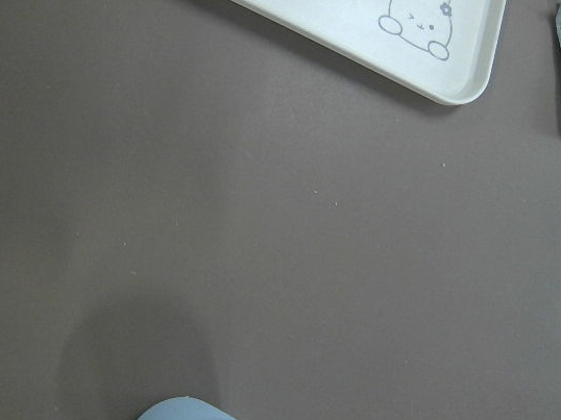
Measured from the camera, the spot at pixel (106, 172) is 262 millimetres away.
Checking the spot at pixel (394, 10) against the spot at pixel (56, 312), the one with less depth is the spot at pixel (56, 312).
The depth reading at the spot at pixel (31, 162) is 249 millimetres.
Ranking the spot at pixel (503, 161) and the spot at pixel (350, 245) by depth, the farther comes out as the spot at pixel (503, 161).
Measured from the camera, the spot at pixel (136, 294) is 261 millimetres away.
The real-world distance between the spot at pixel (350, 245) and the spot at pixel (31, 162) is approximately 190 millimetres.
